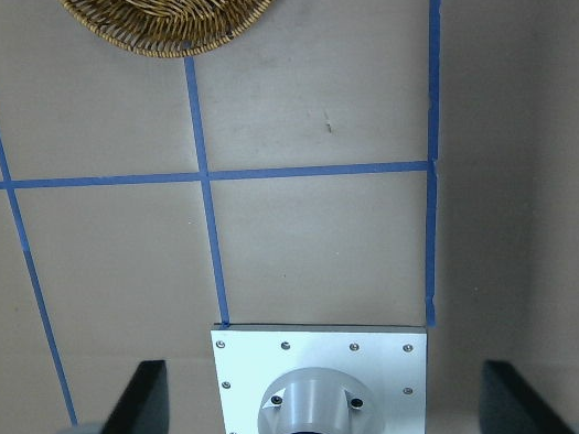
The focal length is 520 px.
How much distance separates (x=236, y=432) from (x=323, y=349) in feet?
0.564

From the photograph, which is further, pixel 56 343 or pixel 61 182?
pixel 56 343

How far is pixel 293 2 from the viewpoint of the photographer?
18.73 inches

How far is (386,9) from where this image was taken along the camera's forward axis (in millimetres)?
468

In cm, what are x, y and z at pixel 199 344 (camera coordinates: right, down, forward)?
(-11.1, 15.6, 63.0)

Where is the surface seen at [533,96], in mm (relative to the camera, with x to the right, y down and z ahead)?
(225, -112, 478)

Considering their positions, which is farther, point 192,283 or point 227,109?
point 192,283

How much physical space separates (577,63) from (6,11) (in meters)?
0.554

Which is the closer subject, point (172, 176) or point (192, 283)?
point (172, 176)

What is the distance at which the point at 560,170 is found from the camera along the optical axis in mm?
500

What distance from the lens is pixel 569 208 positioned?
0.512 metres

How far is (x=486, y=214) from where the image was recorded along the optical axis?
524 mm

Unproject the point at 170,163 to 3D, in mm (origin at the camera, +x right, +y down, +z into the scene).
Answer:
(-129, -58, 553)

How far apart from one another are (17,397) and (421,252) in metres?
0.581

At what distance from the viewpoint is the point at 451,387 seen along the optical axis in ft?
1.970

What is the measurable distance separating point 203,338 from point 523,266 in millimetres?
370

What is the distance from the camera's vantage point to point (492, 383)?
0.434 feet

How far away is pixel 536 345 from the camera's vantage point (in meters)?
0.567

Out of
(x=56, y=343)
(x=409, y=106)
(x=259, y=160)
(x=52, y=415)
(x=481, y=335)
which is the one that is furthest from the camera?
(x=52, y=415)

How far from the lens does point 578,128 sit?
48.4cm

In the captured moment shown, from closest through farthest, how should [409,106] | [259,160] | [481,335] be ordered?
[409,106]
[259,160]
[481,335]

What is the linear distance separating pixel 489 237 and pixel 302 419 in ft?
0.868

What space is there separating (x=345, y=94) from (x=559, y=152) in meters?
0.210
